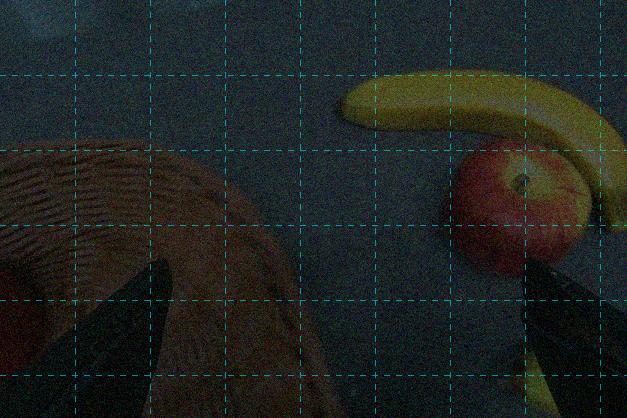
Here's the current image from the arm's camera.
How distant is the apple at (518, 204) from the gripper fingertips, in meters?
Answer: 0.135 metres
